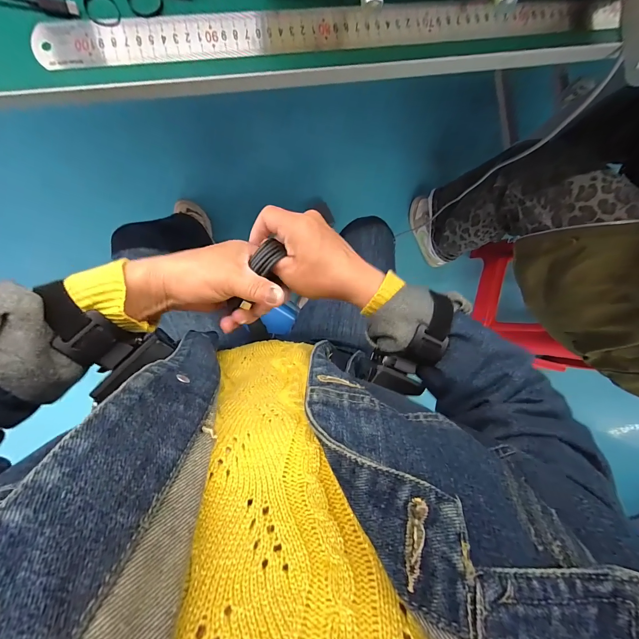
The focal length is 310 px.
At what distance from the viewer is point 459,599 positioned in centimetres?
10.7

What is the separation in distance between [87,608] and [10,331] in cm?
17.7

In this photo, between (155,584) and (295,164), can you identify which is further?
(295,164)

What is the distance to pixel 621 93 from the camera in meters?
0.669

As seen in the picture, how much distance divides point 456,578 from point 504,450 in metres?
0.111

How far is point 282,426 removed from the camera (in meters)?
0.179

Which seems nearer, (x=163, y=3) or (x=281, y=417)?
(x=281, y=417)

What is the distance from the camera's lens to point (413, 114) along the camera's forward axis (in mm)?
862

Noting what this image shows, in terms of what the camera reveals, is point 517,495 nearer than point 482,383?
Yes

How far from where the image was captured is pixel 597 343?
53.1cm

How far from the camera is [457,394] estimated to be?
0.265 metres

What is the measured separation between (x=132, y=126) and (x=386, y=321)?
106.0cm

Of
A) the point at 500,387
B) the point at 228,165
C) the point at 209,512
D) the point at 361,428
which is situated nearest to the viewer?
the point at 209,512

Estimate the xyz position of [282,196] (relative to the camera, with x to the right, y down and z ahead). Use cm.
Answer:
(-12.4, -42.3, 103.6)

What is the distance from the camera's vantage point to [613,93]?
0.669m

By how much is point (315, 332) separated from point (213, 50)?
33.6 centimetres

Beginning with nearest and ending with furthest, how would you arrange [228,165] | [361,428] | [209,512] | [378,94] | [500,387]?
1. [209,512]
2. [361,428]
3. [500,387]
4. [378,94]
5. [228,165]

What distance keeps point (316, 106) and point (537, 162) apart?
2.046 feet

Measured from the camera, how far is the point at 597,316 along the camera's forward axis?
0.505 meters

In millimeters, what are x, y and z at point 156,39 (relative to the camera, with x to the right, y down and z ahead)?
(-138, -237, 257)

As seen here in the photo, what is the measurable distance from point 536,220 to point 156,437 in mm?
731

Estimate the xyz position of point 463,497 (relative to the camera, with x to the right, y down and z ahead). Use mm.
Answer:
(68, 84, 145)

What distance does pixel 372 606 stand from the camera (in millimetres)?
119
